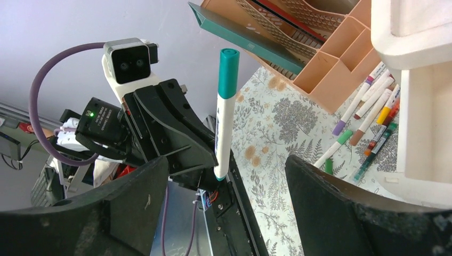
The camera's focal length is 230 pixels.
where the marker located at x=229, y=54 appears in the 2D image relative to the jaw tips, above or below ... Above.
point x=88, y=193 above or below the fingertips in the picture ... Below.
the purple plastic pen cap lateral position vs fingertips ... 223 mm right.
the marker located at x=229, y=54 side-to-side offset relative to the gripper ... 2 mm right.
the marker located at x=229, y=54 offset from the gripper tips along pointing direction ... 42 mm.
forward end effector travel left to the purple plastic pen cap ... 216 mm.
